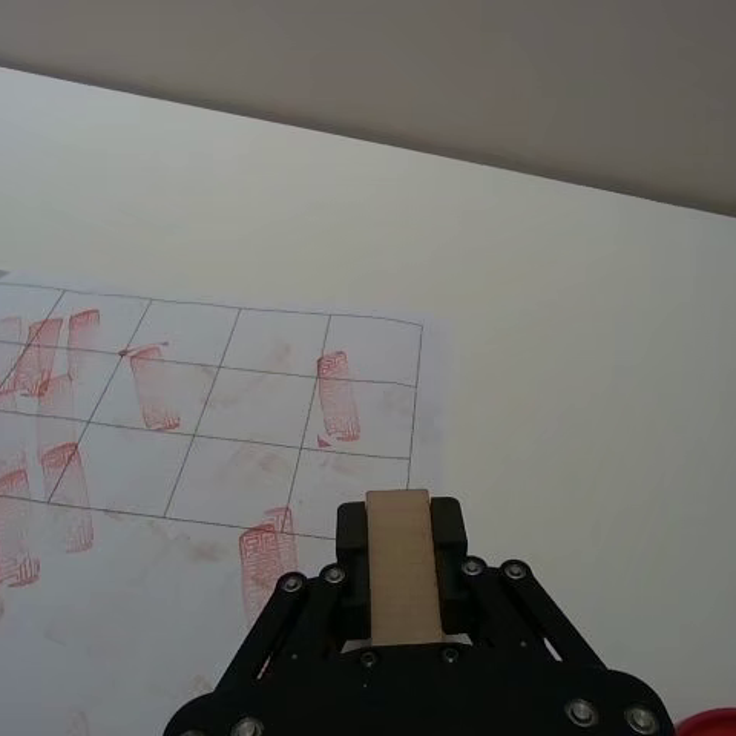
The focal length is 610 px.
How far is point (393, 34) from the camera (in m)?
0.323
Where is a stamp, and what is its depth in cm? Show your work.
Location: (404, 589)
Edges: (368, 569), (435, 565)
Span in pixels = √((435 − 368)² + (569 − 565)²) = 67 px
True span ≈ 1.8 cm
Distance from the camera = focal length × true span / span in pixels = 610 × 1.8 / 67 = 16.4 cm
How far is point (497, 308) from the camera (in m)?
0.264
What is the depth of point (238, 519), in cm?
20.8
